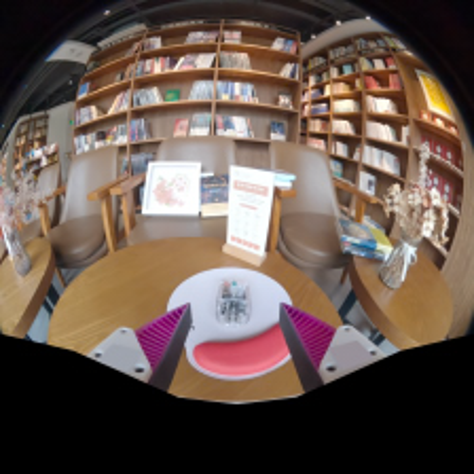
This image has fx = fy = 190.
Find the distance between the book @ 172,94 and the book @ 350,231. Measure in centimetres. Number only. 206.1
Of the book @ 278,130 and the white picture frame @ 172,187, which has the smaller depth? white picture frame
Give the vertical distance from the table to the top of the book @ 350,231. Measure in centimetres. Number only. 5.4
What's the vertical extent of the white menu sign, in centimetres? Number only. 20.9
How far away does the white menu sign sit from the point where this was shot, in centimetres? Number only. 39.0
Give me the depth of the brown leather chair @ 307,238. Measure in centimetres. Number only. 78.9
